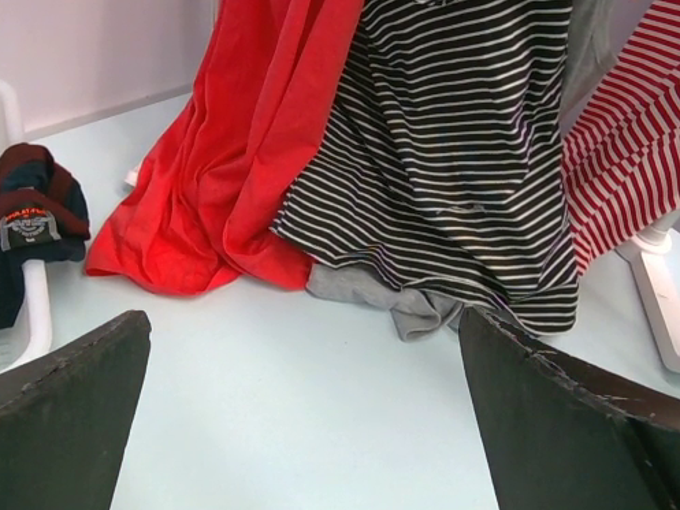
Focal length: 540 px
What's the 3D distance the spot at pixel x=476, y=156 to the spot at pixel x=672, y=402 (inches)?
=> 16.2
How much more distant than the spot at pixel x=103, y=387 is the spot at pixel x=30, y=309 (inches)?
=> 9.7
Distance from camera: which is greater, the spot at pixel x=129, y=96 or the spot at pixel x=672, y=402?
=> spot at pixel x=129, y=96
